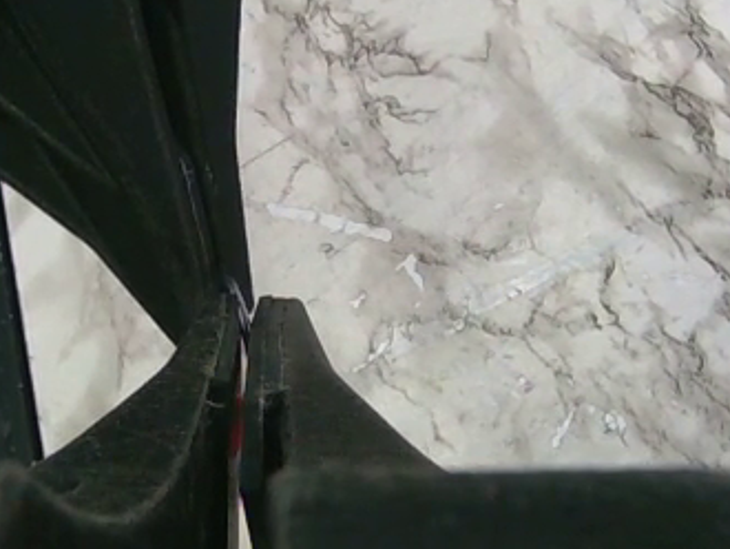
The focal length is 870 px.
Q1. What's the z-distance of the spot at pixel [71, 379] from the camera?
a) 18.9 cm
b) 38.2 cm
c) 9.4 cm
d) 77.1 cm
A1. b

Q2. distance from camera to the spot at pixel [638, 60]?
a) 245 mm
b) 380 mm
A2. b

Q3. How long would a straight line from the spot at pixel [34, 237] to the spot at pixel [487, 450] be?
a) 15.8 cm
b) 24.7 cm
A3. b

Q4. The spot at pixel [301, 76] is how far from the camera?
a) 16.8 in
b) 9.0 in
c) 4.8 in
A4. a

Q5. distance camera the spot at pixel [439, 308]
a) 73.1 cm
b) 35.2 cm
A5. b

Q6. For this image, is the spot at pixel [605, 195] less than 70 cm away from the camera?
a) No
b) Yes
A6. b

